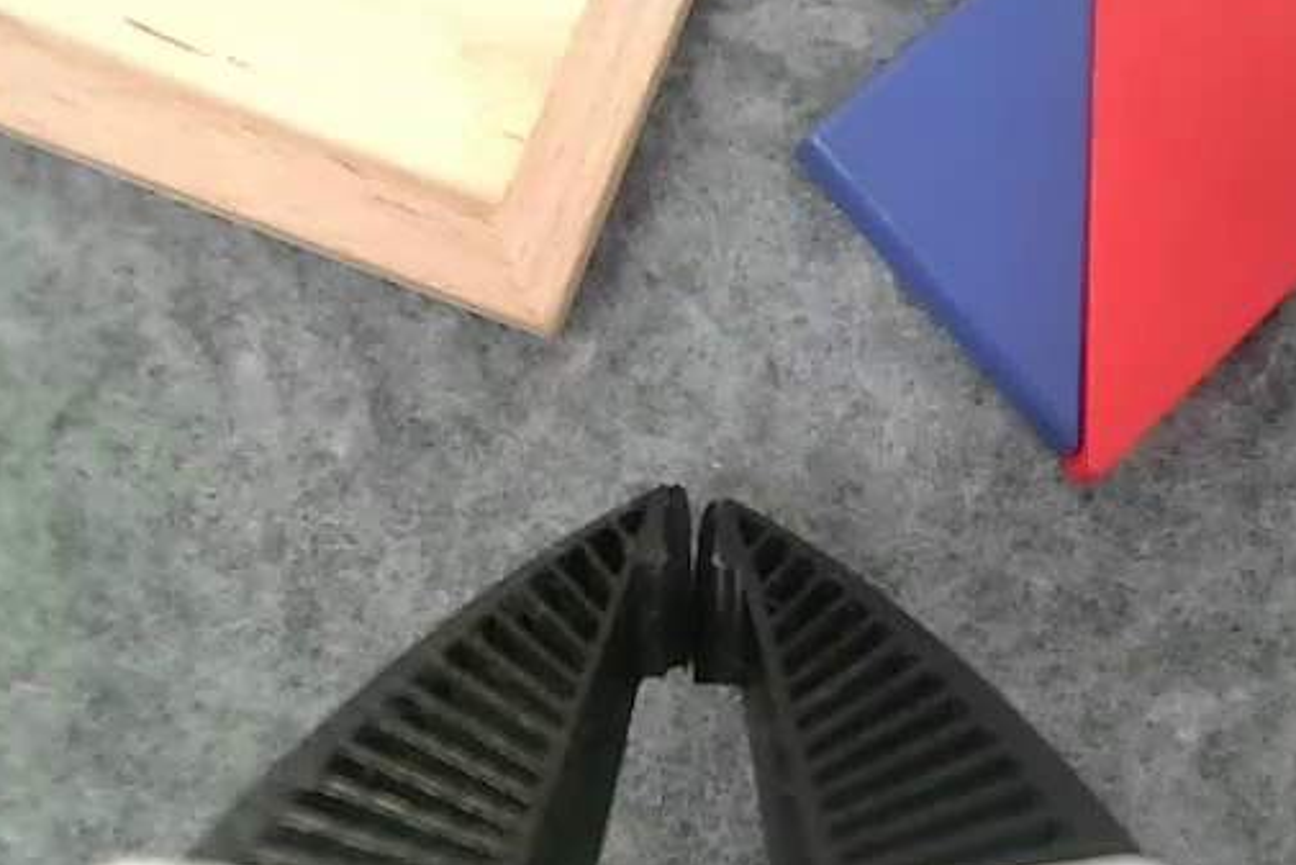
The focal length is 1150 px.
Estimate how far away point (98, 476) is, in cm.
13.0
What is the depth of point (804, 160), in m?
0.137
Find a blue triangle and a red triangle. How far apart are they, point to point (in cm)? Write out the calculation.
Blue triangle: pixel (958, 157), depth ≈ 13.5 cm
Red triangle: pixel (1281, 75), depth ≈ 14.2 cm
Gap in the image plane ≈ 4.2 cm
Depth gap = 14.2 − 13.5 = 0.7 cm
Straight-line distance = √(gap in the image plane² + depth gap²) = √(4.2² + 0.7²) = 4.3 cm
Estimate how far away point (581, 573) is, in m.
0.117
